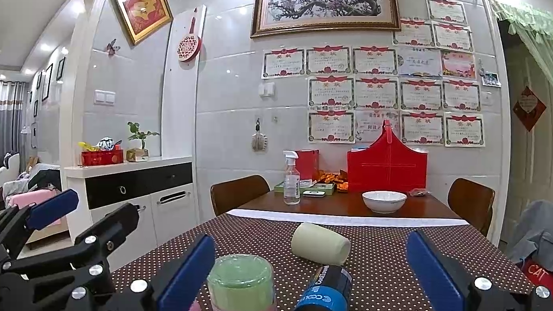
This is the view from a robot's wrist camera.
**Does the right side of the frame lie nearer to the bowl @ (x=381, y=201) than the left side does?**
yes

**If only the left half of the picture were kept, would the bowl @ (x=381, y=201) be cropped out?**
yes

